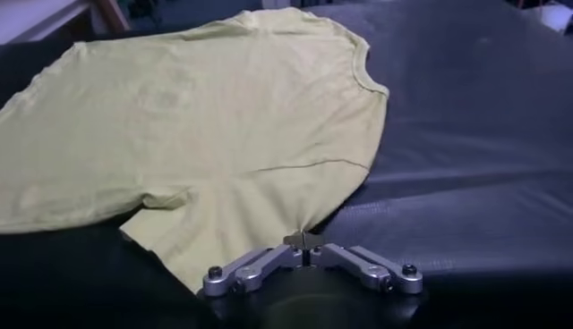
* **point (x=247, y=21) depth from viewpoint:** 22 inches
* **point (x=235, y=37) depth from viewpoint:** 21 inches
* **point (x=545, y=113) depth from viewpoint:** 12 inches
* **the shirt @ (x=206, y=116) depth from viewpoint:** 15 inches
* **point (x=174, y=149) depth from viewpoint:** 14 inches
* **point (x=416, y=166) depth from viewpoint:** 11 inches
